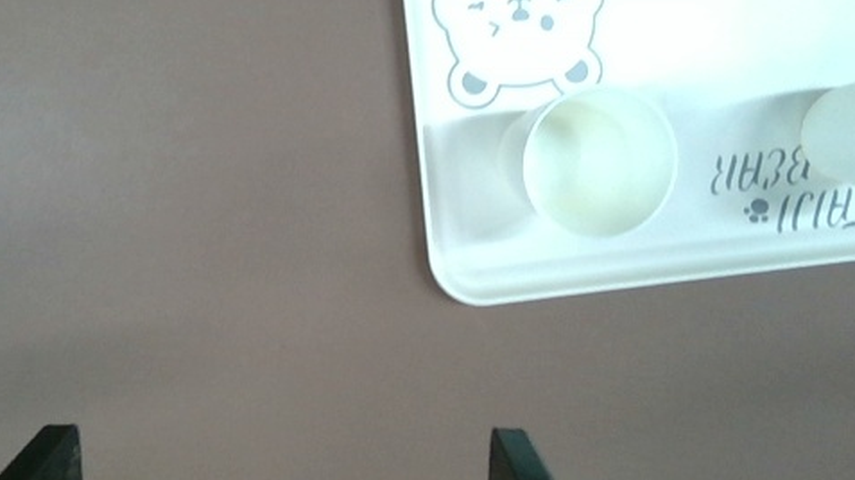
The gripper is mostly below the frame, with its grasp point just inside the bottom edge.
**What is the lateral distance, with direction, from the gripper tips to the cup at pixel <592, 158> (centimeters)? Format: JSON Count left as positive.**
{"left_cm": -17.0}

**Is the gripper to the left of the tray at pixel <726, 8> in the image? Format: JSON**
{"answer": true}

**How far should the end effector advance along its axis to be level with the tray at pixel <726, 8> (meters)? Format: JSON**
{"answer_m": 0.265}

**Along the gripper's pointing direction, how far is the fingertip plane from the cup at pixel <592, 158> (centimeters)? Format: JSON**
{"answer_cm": 26.4}

